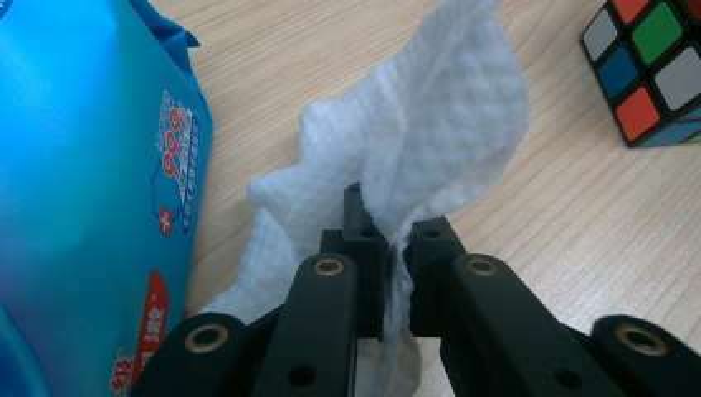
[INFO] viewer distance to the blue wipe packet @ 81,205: 0.07 meters.
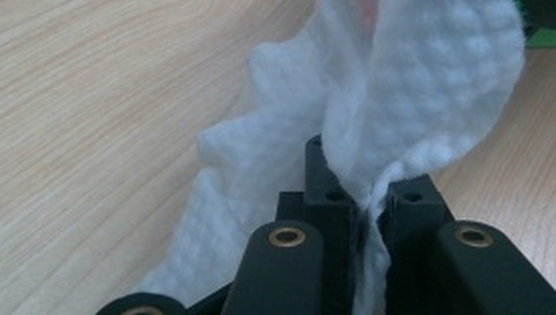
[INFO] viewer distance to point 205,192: 0.12 meters.
